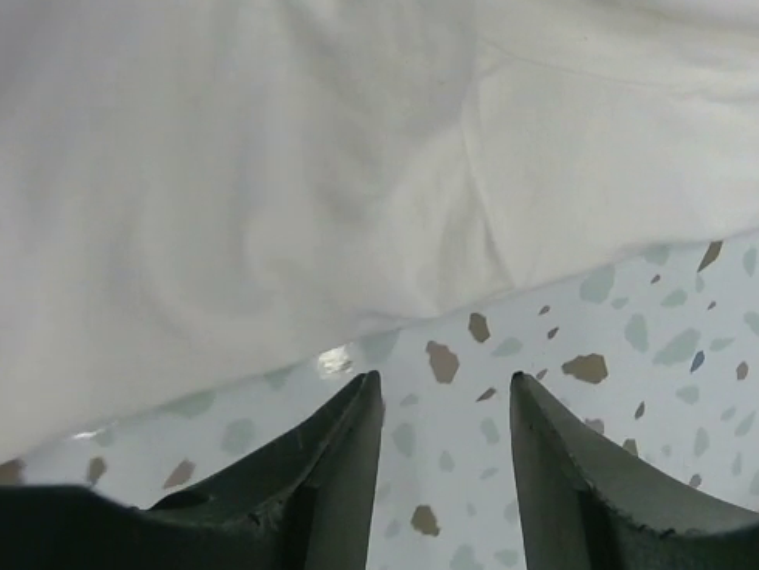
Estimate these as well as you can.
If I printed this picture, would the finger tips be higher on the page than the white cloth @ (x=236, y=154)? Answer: No.
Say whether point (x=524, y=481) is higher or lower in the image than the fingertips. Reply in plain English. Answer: In the image, point (x=524, y=481) appears lower than the fingertips.
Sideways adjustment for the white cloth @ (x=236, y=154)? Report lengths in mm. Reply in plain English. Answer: The lateral move that lines the hand up with the white cloth @ (x=236, y=154) is 69 mm to the left.
